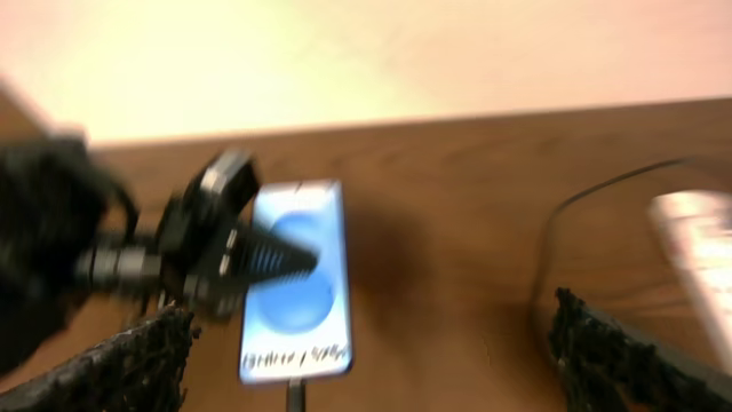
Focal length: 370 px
The camera is separated from pixel (442, 235) by 50 cm.
A string stretched from pixel (442, 235) to pixel (520, 175) would measure 15 cm.
The distance between the camera and pixel (435, 190) comes out to 56 cm.
Comparing how far pixel (524, 290) and pixel (651, 377) are from the camera, the farther is pixel (524, 290).
Of pixel (520, 175) and pixel (589, 358), the camera is closer to pixel (589, 358).
The straight-line distance between pixel (524, 290) and pixel (152, 220) is 63 cm.
